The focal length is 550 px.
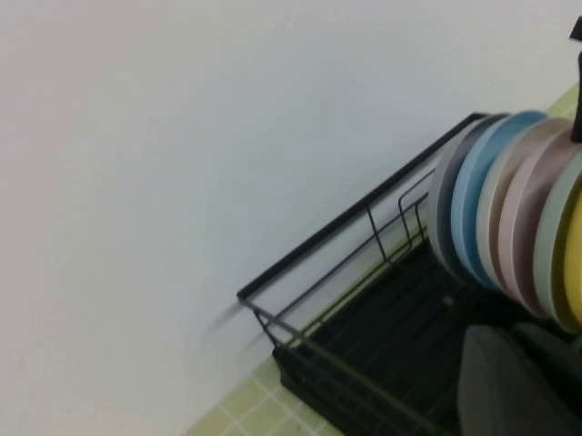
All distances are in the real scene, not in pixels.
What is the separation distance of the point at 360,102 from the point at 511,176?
18.4 centimetres

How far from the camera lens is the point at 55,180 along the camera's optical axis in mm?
422

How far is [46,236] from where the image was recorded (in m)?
0.43

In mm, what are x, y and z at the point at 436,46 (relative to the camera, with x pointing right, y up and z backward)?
(174, 211, -651)

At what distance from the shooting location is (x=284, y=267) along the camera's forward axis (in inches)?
23.67

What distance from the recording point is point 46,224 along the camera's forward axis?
1.406 feet

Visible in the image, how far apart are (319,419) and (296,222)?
0.691 ft

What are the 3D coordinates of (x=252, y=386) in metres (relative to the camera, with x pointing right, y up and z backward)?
(-0.041, -0.189, -0.644)

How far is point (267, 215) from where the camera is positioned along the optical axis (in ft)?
1.86

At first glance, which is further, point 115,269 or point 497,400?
point 115,269

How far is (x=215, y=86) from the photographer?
0.48 metres

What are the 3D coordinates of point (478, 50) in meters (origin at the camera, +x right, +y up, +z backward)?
(0.243, 0.223, -0.704)

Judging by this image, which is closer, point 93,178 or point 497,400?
point 497,400

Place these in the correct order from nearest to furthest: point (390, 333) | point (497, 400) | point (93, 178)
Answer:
1. point (497, 400)
2. point (93, 178)
3. point (390, 333)

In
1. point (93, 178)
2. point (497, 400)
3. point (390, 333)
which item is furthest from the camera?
point (390, 333)

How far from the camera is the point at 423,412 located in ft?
1.79

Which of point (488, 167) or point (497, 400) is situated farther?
point (488, 167)

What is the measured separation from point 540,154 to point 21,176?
42.0 cm

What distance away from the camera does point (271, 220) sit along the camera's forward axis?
57.2 centimetres

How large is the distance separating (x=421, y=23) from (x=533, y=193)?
0.26 m

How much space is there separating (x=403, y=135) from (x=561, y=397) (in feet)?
1.96

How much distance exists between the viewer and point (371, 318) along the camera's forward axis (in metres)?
0.66

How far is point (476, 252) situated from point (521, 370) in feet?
1.51
